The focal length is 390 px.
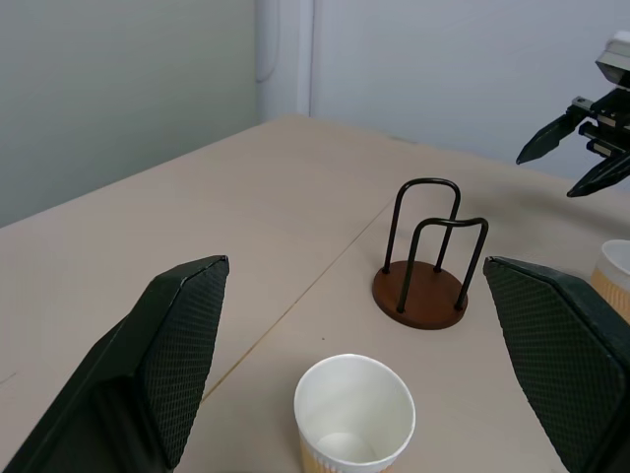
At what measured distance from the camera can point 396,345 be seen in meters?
0.376

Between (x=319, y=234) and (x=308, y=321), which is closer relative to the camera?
(x=308, y=321)

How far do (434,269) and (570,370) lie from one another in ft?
1.305

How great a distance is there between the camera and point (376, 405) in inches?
10.51

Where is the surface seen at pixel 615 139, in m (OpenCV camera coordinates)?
(0.288, -0.097, 0.368)

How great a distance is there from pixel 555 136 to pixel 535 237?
0.574 feet

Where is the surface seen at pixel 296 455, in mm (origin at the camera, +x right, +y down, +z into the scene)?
(-14, 163, 292)

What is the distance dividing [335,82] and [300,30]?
15.8 cm

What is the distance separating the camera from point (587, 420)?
0.065 metres

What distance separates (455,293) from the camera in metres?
0.426

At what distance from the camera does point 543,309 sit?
7.7cm

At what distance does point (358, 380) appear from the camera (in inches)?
10.59

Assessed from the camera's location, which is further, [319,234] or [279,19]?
[279,19]

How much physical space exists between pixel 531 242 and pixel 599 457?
0.510 meters

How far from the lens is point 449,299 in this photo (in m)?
0.419

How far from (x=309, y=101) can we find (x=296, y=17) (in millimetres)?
220

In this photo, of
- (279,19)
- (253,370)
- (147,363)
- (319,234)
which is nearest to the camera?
(147,363)

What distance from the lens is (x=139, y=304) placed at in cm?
6.9

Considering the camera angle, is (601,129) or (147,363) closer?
(147,363)

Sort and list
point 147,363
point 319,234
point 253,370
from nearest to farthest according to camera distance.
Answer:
point 147,363 < point 253,370 < point 319,234

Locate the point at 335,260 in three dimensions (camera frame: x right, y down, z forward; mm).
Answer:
(24, 25, 479)

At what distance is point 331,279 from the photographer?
17.79 inches

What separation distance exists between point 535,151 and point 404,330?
225 mm
